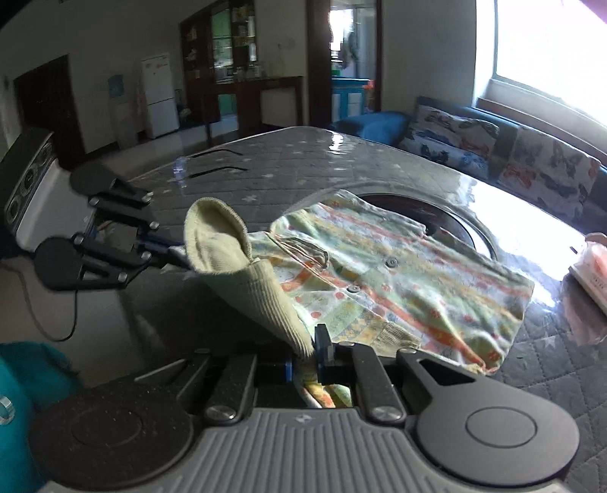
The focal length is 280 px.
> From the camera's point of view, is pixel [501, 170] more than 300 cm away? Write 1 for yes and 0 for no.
0
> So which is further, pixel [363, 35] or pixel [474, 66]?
pixel [363, 35]
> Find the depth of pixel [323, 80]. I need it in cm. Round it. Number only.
250
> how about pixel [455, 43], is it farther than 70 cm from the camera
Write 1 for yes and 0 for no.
1
